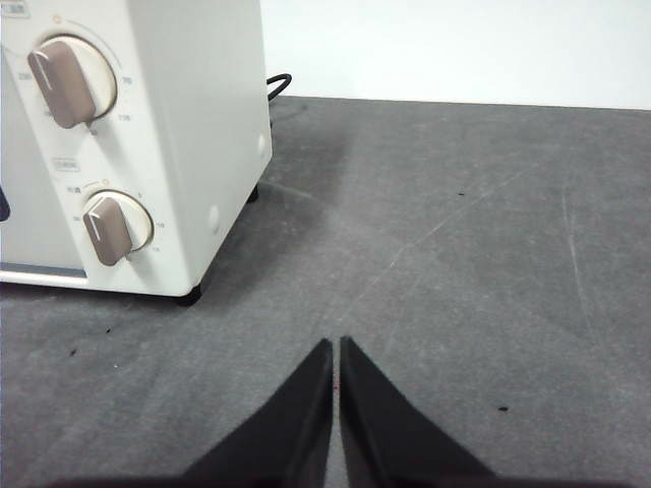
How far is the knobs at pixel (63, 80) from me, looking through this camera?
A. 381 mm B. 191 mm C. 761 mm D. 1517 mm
B. 191 mm
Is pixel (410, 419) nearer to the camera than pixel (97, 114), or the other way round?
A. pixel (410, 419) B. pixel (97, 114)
A. pixel (410, 419)
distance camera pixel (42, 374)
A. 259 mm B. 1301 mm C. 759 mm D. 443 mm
A. 259 mm
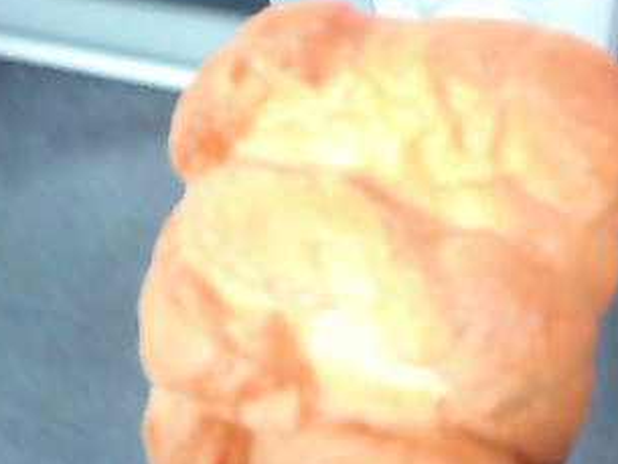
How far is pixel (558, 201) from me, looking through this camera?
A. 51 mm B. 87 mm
B. 87 mm
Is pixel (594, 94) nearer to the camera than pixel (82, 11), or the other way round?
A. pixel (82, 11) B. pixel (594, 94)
B. pixel (594, 94)
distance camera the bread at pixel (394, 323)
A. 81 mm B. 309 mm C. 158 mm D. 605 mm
A. 81 mm
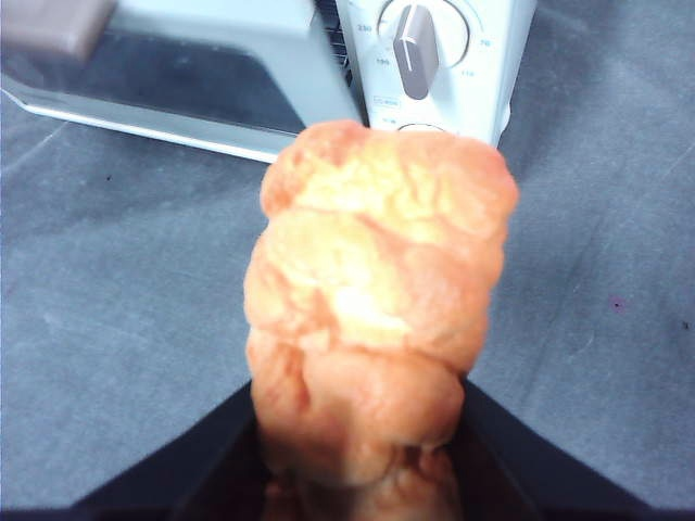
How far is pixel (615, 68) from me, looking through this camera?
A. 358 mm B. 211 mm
A. 358 mm
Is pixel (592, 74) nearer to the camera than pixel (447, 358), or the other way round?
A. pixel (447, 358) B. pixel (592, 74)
A. pixel (447, 358)
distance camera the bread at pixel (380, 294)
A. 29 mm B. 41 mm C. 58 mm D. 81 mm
D. 81 mm
